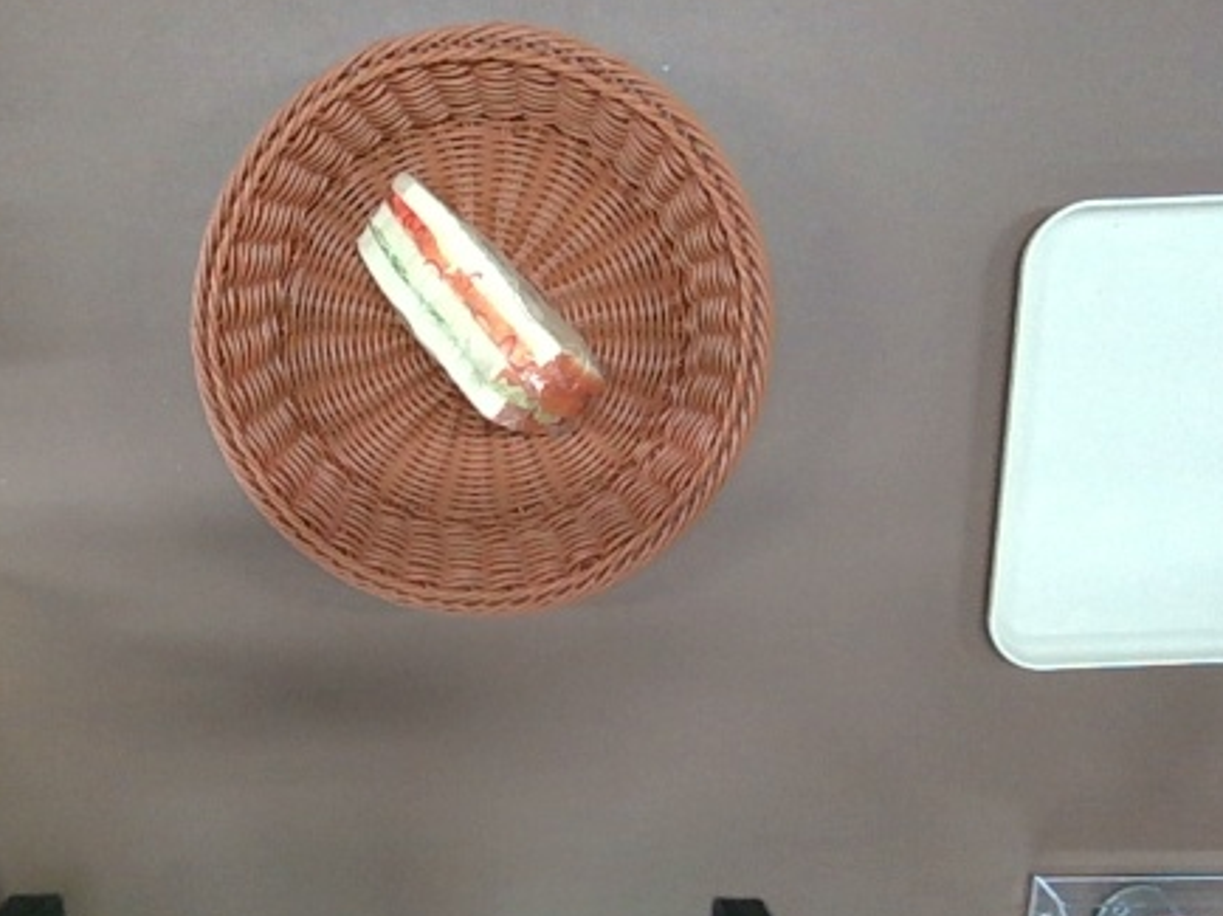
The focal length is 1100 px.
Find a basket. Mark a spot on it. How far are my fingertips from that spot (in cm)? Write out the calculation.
Where the fingertips would meet: pixel (397, 914), depth ~ 16.3 cm
Basket: pixel (300, 438), depth ~ 60.6 cm
Ahead = object depth - fingertip depth = 60.6 - 16.3 = 44.3 cm
Right of the fingertips ~ -8.7 cm
Down from the fingertips ~ -12.2 cm
Distance = sqrt(ahead**2 + right**2 + down**2) = sqrt(44.3**2 + (-8.7)**2 + (-12.2)**2) = 46.8 cm
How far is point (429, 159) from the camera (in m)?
0.57
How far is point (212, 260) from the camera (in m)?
0.55
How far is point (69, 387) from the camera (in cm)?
62.0
